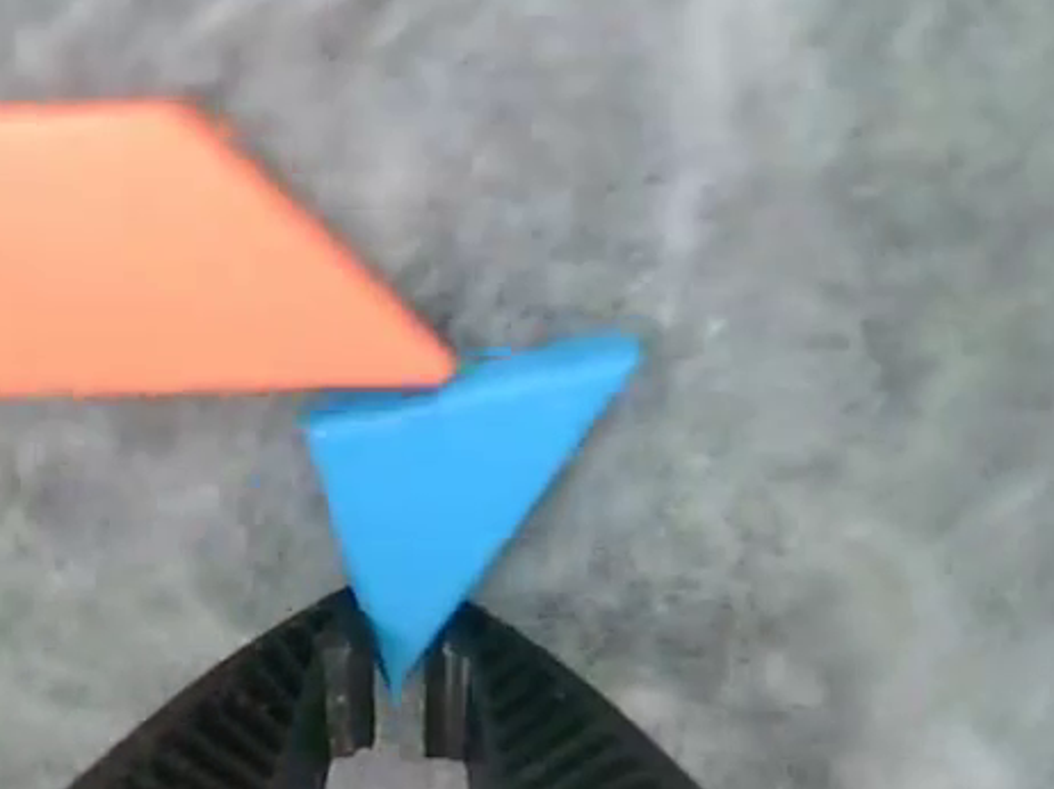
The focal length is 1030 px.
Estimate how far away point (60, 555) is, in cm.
12.1
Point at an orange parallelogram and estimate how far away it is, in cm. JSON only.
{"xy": [53, 249], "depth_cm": 9.7}
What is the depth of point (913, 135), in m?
0.11
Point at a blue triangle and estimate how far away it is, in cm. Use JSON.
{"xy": [459, 468], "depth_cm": 10.8}
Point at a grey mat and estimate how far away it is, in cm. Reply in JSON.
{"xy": [849, 605], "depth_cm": 13.5}
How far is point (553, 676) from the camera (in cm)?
11.1
